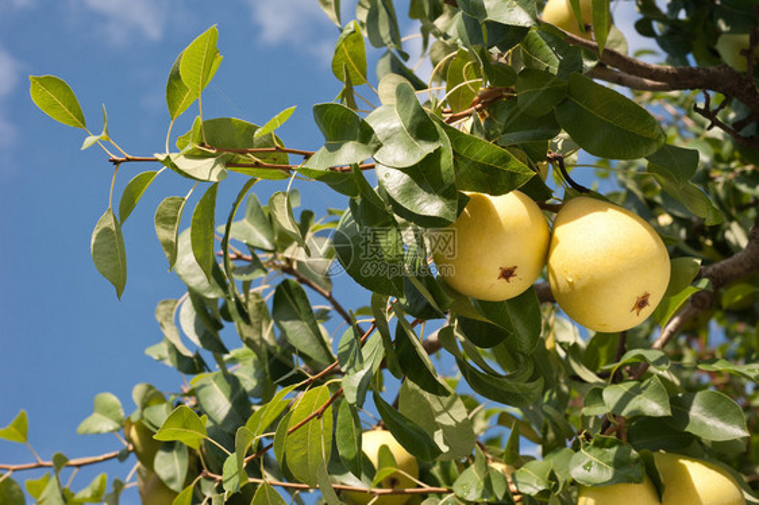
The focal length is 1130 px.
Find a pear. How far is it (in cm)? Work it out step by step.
Pixel: (605, 265)
Endpoints: (571, 199), (636, 324)
Size in pixels = sqrt((636 - 571)**2 + (324 - 199)**2) = 141 px
Actual size ~ 8.4 cm
Depth = focal length * actual size / size in pixels = 1130 * 8.4 / 141 = 67.3 cm
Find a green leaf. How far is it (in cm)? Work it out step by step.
Pixel: (608, 122)
Endpoints: (565, 99), (658, 147)
Size in pixels = sqrt((658 - 565)**2 + (147 - 99)**2) = 105 px
Actual size ~ 6.3 cm
Depth = focal length * actual size / size in pixels = 1130 * 6.3 / 105 = 67.8 cm
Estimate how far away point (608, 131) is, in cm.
67.5
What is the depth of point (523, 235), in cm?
66.3
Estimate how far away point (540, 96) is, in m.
0.677
